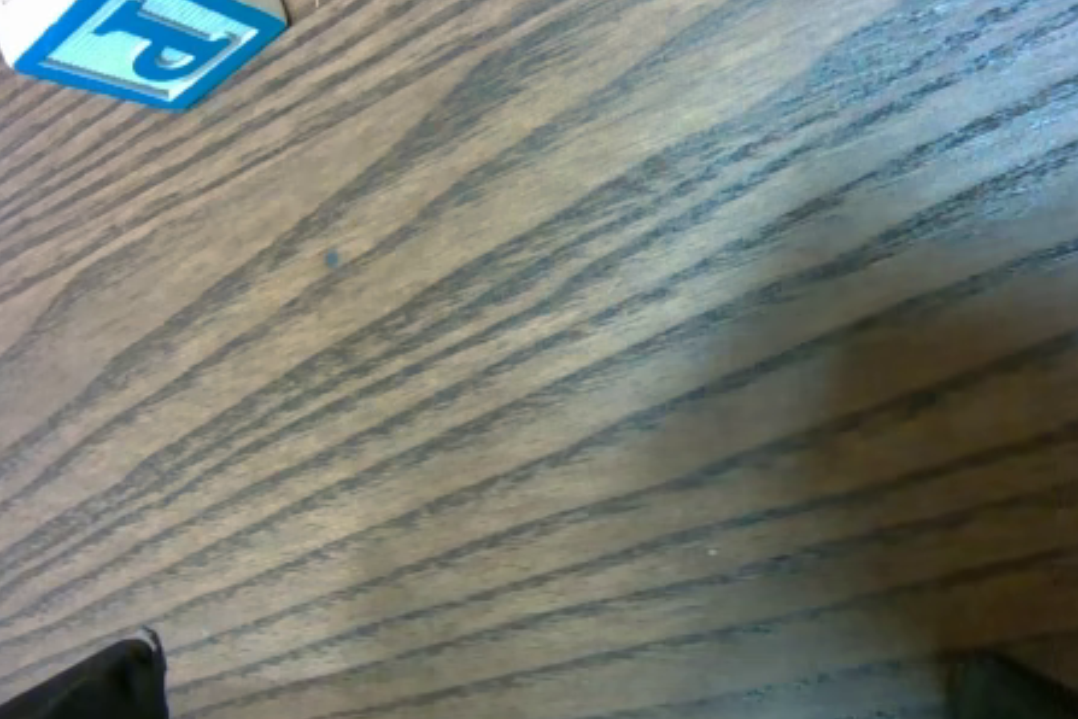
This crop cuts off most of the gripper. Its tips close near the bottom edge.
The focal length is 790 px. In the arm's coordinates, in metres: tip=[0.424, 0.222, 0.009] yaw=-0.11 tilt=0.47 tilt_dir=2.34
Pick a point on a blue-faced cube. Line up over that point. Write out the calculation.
Blue-faced cube: pixel (131, 32)
Where the gripper would land: (636, 616)
Offset right in the image ≈ -0.074 m
Offset up in the image ≈ 0.085 m
Image right, in the arm's axes = (cos(yaw), sin(yaw)) = (cos(-0.11), sin(-0.11)) = (0.994, -0.110)
Image up, in the arm's axes = (-sin(yaw), cos(yaw)) = (0.110, 0.994)
Move = offset right × image right + offset up × image up = -0.074 × (0.994, -0.110) + 0.085 × (0.110, 0.994) = (-0.064, 0.093) m
Goal = tip + move = (0.424, 0.222) + (-0.064, 0.093) = (0.360, 0.315) m
Distance to move = √((-0.064)² + 0.093²) = 0.113 m
Lined up already (within 0.02 m)? 0.113 ≥ 0.02, so no
